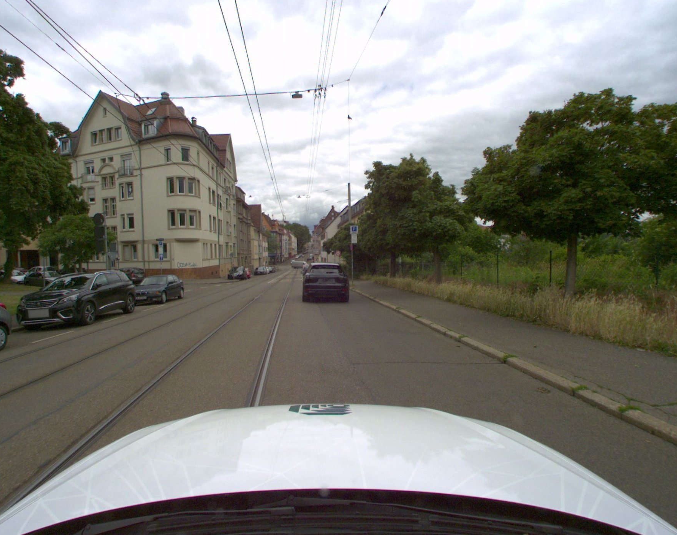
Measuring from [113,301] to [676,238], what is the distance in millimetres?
22816

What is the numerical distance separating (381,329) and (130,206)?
1490 inches

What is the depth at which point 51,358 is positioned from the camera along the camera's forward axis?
237 inches

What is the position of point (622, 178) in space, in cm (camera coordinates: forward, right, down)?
(781, 563, -176)

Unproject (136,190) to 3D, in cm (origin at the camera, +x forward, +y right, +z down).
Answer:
(3795, -2154, -799)

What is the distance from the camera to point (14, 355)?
6.32 metres

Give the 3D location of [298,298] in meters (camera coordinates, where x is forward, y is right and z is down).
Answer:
(16.94, -1.90, 1.42)

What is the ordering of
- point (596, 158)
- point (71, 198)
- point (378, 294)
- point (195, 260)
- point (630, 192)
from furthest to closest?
point (195, 260) → point (378, 294) → point (71, 198) → point (630, 192) → point (596, 158)

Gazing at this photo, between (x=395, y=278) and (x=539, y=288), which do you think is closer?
(x=539, y=288)

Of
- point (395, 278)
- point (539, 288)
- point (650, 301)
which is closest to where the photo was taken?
point (650, 301)

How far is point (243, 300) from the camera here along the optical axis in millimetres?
16554

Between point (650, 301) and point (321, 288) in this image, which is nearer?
point (650, 301)

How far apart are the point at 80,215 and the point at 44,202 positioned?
11405 mm

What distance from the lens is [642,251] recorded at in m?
17.6

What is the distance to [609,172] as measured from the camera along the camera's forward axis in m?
7.44

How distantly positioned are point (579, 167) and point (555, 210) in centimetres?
123

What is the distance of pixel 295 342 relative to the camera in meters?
7.25

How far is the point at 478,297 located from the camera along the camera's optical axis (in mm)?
11900

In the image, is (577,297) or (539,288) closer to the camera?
(577,297)

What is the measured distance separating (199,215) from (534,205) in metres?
36.3

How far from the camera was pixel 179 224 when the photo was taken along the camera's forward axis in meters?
36.7

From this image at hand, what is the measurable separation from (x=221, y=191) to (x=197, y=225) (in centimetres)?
1356

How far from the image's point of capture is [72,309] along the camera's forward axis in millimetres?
10180
